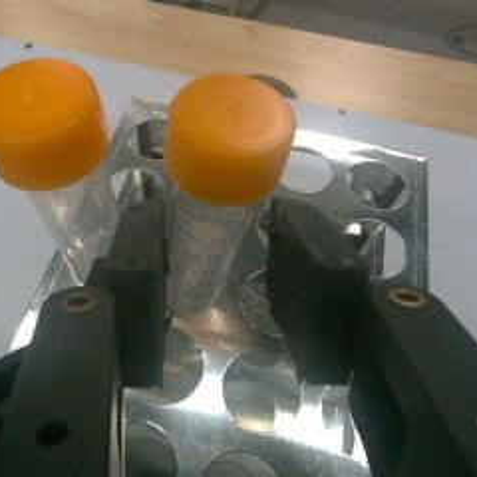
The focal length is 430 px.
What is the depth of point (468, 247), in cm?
21.2
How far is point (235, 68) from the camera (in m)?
0.303
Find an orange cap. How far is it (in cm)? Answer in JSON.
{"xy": [38, 124], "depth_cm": 6.5}
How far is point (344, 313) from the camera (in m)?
0.073
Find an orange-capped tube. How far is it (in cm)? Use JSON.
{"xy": [231, 118], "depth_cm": 6.7}
